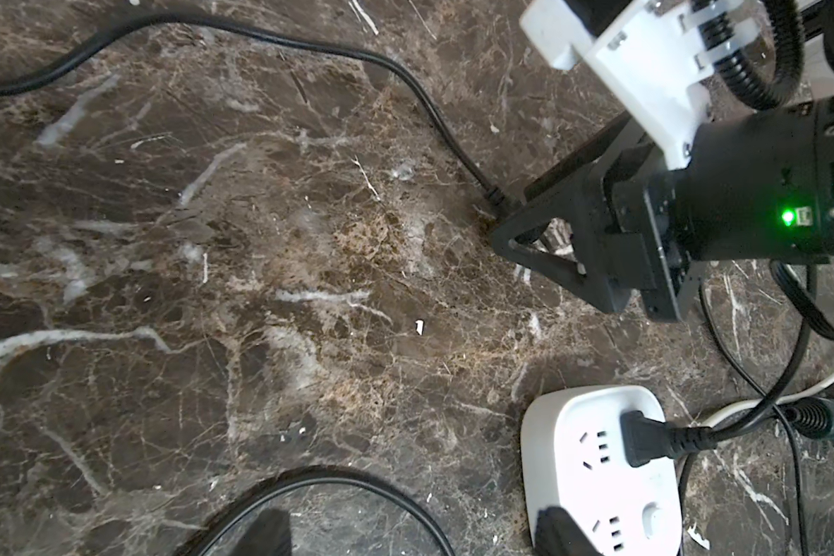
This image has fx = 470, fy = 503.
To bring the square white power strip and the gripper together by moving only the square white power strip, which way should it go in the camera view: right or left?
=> left
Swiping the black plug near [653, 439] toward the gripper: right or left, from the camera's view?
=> left
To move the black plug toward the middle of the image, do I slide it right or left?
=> left
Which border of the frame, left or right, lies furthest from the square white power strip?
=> left
